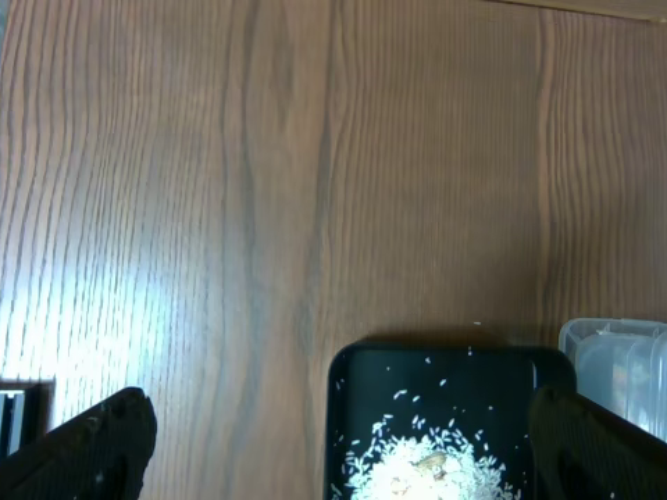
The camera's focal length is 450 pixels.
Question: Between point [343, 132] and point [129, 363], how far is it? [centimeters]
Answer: 25.1

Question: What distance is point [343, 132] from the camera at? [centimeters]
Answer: 38.3

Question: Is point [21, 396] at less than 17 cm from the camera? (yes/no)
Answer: no

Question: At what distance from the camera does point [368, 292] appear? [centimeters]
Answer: 36.9

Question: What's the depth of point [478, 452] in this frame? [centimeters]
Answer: 35.9

